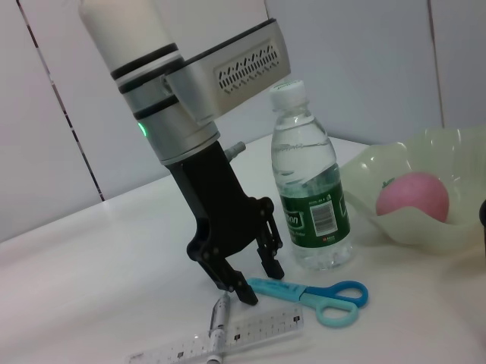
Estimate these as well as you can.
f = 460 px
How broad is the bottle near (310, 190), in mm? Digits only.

58

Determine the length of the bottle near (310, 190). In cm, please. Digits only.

17.8

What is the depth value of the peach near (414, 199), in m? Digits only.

0.421

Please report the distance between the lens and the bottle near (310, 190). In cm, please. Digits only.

40.1

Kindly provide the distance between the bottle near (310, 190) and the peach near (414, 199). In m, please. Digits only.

0.099

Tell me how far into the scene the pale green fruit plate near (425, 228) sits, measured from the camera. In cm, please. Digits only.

39.4

